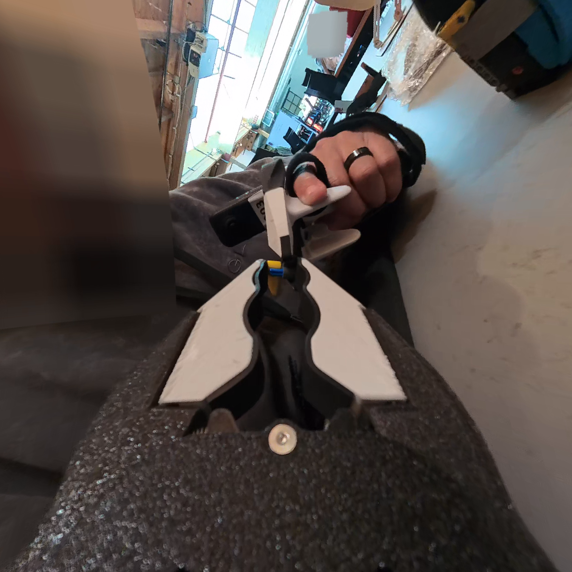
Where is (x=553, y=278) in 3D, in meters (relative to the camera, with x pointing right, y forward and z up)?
(0.125, 0.113, 0.004)

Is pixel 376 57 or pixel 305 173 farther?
pixel 376 57

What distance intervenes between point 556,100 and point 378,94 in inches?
22.23

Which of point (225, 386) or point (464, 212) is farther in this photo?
point (464, 212)

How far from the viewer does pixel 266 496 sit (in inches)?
1.71

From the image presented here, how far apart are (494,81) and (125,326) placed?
397mm

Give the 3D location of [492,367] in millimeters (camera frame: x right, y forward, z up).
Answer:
(102, 119, -40)

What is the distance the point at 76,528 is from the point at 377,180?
0.223 m

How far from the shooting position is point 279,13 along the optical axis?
4686 mm

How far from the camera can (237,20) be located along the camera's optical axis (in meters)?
4.619

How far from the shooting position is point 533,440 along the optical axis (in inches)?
3.74

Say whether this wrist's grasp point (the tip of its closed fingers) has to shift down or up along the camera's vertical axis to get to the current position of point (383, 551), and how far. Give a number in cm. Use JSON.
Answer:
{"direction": "down", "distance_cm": 5.7}

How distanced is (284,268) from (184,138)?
576.9 centimetres

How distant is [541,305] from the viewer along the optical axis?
0.112 meters

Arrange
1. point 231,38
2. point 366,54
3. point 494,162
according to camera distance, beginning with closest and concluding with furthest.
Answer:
point 494,162 → point 366,54 → point 231,38

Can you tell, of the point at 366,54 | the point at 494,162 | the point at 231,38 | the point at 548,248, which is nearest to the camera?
the point at 548,248

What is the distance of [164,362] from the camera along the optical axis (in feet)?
0.240

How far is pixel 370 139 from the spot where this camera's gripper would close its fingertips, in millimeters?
133

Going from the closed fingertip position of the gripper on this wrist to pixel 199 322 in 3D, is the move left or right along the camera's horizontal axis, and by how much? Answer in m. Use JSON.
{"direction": "left", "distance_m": 0.031}

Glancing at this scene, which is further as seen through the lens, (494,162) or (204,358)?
(494,162)

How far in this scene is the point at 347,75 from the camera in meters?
2.445

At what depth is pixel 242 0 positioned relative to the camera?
14.946 ft

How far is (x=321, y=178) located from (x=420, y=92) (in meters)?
0.322

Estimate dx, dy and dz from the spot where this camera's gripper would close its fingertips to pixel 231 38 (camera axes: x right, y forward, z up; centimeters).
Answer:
(-105.6, 453.7, 482.5)

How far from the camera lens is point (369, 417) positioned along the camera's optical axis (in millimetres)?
60

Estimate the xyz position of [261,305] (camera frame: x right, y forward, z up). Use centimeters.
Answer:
(-1.1, 10.8, -0.9)

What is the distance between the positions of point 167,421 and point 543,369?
0.145 metres
